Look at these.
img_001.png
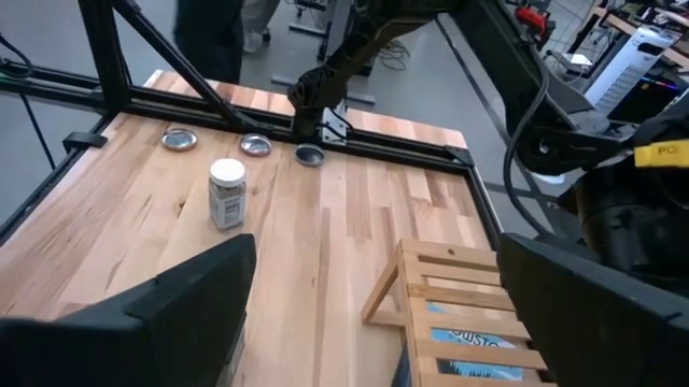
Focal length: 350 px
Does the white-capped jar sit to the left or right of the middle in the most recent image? left
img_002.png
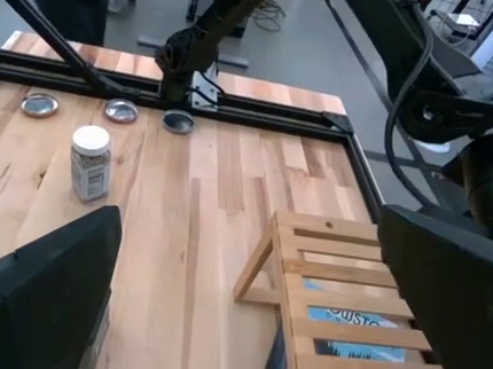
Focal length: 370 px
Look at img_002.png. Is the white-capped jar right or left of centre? left
